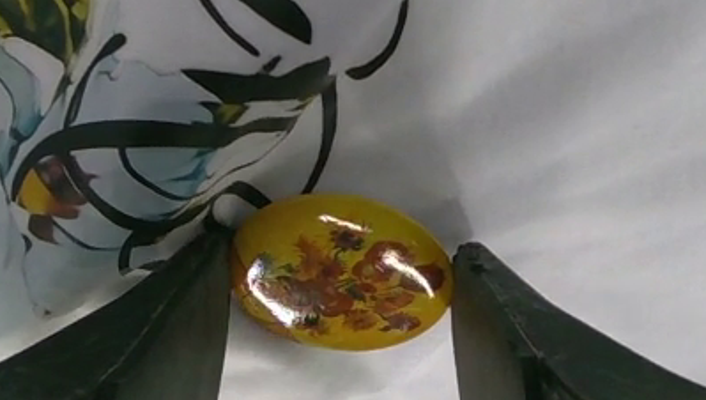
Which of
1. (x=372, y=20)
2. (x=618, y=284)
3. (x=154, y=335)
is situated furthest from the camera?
(x=618, y=284)

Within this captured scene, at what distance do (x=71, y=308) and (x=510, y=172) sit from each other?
0.304ft

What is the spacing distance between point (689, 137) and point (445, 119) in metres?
0.047

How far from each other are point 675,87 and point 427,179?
0.046m

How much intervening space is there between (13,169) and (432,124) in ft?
0.239

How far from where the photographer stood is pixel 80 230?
5.61 inches

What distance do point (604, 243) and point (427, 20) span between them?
0.067 m

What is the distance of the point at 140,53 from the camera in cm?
11.8

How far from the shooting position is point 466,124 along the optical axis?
134 mm

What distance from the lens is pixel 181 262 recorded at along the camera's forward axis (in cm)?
12.5

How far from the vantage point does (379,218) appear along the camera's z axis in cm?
13.8

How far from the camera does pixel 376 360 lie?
0.179 meters

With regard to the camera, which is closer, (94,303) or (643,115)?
(643,115)

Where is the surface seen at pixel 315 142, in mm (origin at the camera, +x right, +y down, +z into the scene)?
(-7, -10, 134)

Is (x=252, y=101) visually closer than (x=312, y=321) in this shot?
Yes

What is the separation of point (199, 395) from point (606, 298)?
0.095 meters

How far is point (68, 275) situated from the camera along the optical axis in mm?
151

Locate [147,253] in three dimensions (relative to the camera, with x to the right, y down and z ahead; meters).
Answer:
(-0.039, 0.010, 0.147)

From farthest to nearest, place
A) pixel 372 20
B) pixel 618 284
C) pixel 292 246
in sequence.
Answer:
pixel 618 284, pixel 292 246, pixel 372 20

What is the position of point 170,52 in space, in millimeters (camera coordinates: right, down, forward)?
(-28, -23, 118)

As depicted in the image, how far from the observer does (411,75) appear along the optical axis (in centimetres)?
12.6

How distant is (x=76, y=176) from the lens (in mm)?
133

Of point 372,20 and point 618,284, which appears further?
point 618,284
